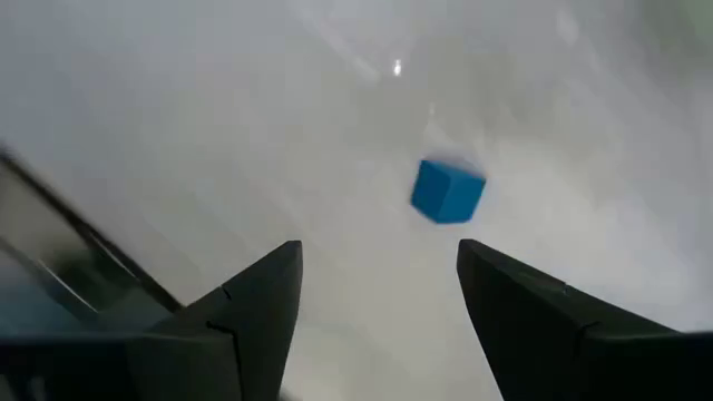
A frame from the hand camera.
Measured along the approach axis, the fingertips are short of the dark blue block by 10.4 centimetres.
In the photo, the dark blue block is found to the right of the gripper.
